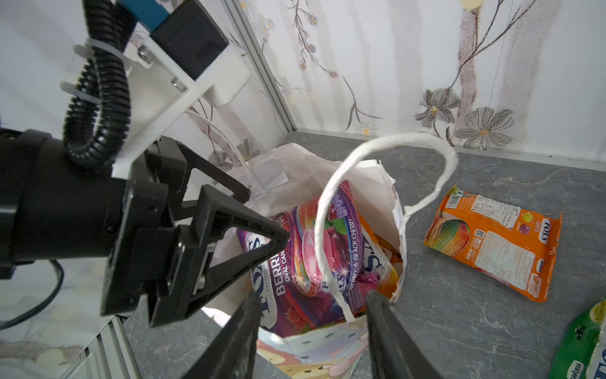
The lateral offset of the bag at (287, 175) from the gripper fingertips is 29 millimetres left.
To bring the tool in line with the orange snack packet at (502, 238), nudge it right.
The axial distance from the jaws to the bag at (287, 175) is 207 millimetres.
